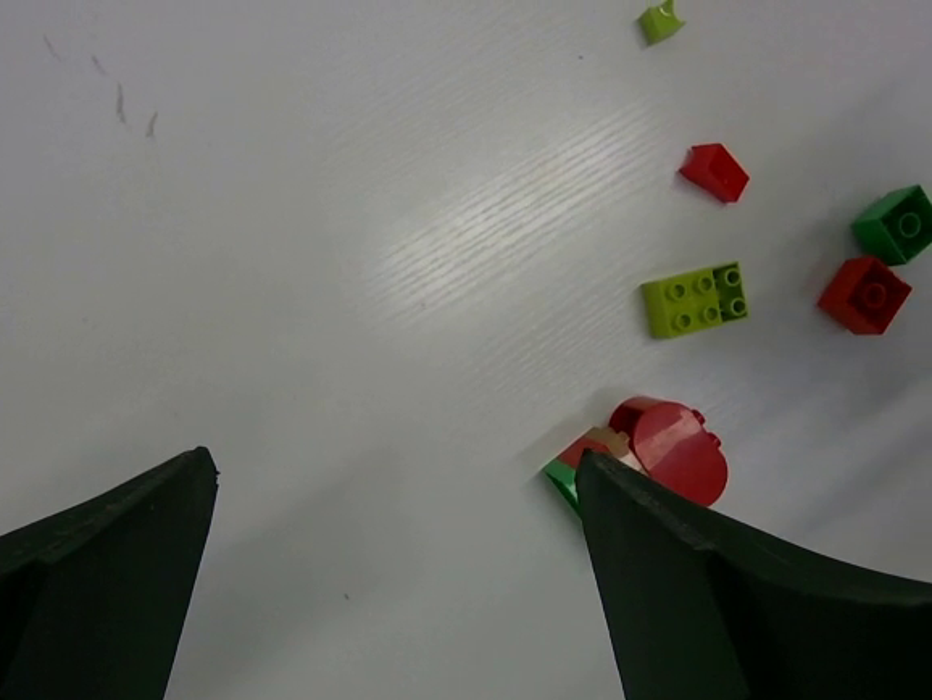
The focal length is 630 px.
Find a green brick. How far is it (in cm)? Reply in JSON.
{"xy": [690, 302], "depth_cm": 33.4}
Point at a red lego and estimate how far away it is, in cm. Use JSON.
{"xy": [865, 294], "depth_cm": 34.4}
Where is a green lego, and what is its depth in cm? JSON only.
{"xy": [894, 226], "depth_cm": 34.7}
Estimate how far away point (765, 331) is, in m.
0.361
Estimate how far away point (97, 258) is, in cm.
31.1
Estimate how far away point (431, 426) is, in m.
0.339
